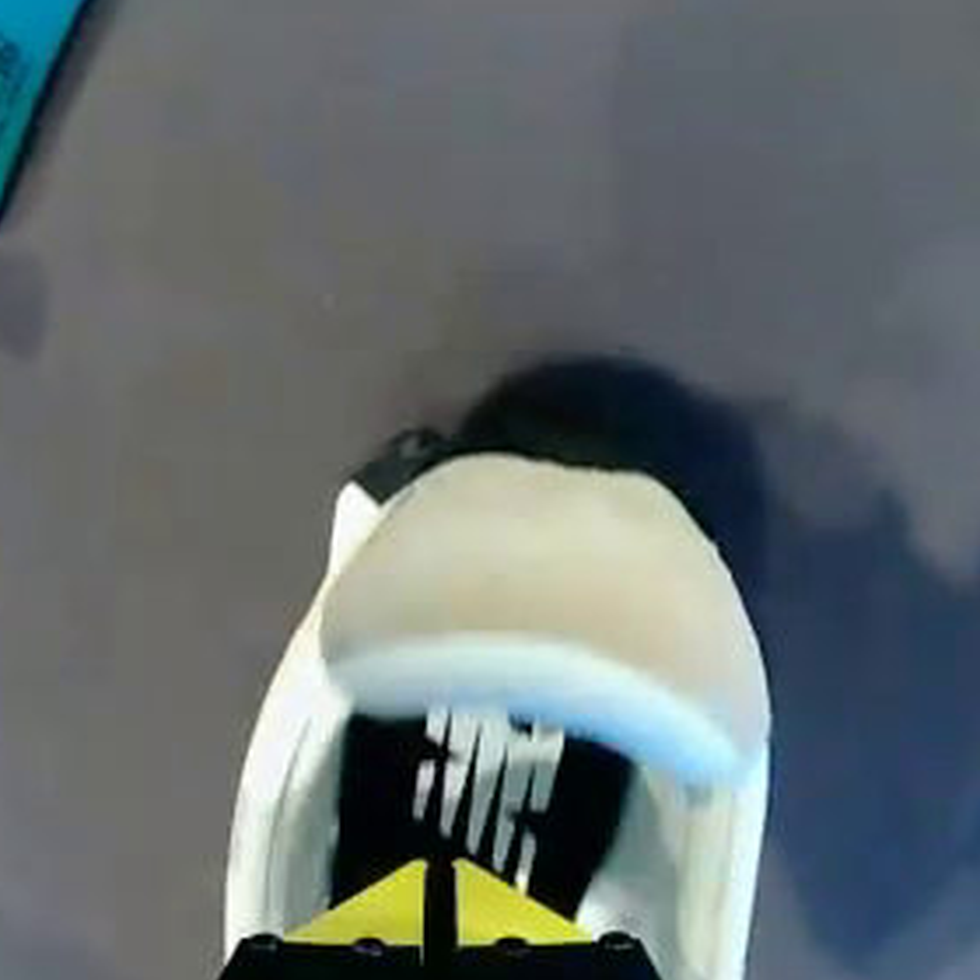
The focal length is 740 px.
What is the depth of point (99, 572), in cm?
19.3
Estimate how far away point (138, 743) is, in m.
0.20
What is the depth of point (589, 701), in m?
0.07
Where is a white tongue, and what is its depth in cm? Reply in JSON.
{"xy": [554, 593], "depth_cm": 7.2}
